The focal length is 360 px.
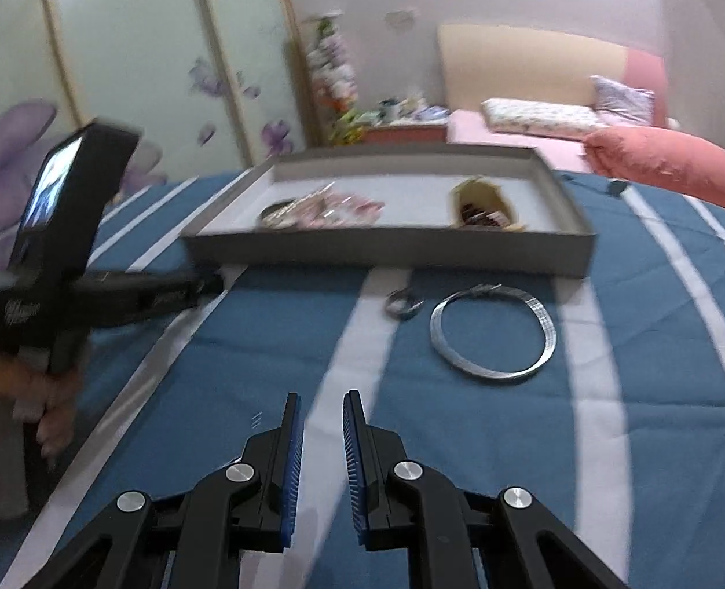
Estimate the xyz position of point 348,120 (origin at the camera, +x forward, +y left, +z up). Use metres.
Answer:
(1.960, 0.059, 1.037)

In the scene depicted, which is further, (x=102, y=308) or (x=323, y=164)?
(x=323, y=164)

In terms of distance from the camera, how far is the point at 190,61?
3.610 ft

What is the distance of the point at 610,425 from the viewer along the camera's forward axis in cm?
13.3

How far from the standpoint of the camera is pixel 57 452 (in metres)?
0.127

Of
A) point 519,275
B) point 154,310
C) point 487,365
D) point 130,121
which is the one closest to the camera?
point 154,310

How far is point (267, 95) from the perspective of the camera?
1.641 metres

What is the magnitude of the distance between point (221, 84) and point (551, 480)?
1715mm

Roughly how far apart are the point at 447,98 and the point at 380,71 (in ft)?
1.439

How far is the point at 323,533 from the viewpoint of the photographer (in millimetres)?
117

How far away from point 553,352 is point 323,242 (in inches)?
6.48

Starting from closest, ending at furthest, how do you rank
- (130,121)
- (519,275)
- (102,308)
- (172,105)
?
(102,308) → (519,275) → (130,121) → (172,105)

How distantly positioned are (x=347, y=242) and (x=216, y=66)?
1.541 m

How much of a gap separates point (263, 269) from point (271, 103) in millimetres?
1789

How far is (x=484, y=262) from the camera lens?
0.753ft

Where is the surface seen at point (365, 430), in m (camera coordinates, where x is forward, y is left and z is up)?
(0.095, -0.001, -0.037)

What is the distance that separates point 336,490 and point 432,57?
2264mm

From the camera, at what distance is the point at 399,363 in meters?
0.184

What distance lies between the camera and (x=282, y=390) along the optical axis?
0.178 metres

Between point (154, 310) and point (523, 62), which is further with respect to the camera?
point (523, 62)

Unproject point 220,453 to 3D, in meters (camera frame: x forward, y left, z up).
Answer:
(0.149, 0.067, -0.076)

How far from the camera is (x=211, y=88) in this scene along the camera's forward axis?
4.126ft

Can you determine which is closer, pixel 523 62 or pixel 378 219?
pixel 378 219
